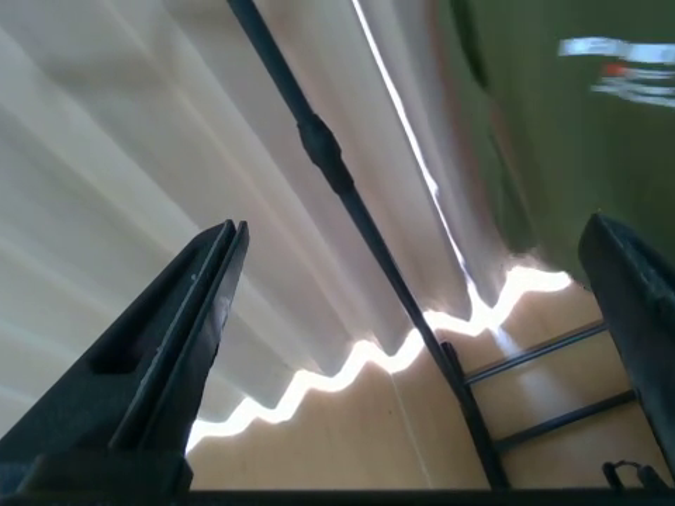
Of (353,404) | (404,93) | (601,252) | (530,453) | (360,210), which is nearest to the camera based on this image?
(601,252)

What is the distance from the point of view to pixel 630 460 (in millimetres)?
816

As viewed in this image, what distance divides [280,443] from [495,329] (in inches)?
23.97

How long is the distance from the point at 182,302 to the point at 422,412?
3.383ft

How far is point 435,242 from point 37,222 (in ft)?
2.217

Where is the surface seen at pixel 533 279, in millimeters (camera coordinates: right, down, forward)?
(478, 63, 1075)

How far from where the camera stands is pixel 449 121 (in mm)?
742

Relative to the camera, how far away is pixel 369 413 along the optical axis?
111.4cm

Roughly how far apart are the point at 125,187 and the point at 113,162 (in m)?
0.049

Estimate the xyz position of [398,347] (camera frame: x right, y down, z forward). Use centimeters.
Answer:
(15.9, 24.1, 115.8)

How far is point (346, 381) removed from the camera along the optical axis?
1.191 metres

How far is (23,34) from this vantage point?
55.2 cm

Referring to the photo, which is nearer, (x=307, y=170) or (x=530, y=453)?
(x=307, y=170)

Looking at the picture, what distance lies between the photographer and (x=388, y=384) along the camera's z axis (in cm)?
113.5

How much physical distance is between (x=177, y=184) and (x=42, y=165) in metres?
0.176

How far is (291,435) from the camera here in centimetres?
117.2

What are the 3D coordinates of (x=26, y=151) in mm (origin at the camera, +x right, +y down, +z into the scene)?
(-420, -139, 660)

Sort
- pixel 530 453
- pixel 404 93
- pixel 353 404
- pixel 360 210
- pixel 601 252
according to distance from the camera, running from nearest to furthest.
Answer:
pixel 601 252 < pixel 360 210 < pixel 404 93 < pixel 530 453 < pixel 353 404

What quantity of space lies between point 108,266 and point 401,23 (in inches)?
24.17

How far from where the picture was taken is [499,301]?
1.100m

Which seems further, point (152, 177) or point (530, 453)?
point (530, 453)

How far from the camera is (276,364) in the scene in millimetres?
1148

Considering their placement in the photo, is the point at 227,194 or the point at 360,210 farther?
the point at 227,194
